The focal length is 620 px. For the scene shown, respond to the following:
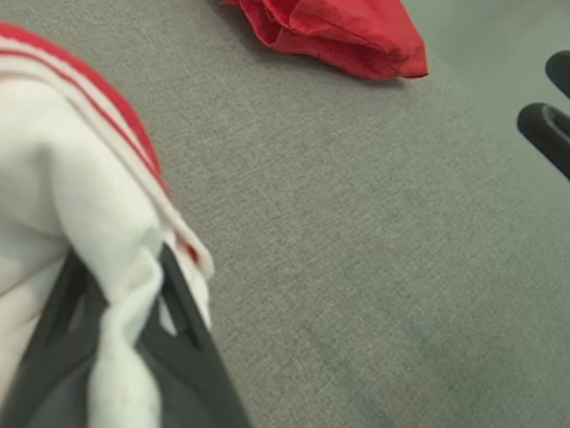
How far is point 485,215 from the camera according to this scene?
1.374ft

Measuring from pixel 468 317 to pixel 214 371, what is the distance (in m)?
0.29

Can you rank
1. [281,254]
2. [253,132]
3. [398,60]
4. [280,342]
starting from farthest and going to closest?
[398,60] → [253,132] → [281,254] → [280,342]

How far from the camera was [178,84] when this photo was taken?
308 mm

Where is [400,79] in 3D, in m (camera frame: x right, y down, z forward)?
(0.076, -0.093, 0.460)

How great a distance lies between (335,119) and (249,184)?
10.2 cm

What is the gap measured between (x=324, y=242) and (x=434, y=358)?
75 millimetres

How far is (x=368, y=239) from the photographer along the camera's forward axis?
330 mm

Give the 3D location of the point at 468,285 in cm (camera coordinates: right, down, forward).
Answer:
(9.5, 3.9, 36.6)

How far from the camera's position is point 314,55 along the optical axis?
0.38 meters

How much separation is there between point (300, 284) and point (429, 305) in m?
0.08

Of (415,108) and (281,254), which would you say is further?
(415,108)

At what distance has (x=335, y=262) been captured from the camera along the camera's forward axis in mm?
303

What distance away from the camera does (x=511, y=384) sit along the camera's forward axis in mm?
348

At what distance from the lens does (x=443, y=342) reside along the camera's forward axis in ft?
1.07

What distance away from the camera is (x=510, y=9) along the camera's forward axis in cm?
228.8

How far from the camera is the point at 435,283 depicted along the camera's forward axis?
1.140ft

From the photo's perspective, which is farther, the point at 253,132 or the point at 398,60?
the point at 398,60

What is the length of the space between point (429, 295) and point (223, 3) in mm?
210

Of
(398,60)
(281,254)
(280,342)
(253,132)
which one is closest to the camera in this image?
(280,342)

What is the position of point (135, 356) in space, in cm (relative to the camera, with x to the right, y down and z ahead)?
(-1.9, 1.9, 7.8)

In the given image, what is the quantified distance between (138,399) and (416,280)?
10.93 inches
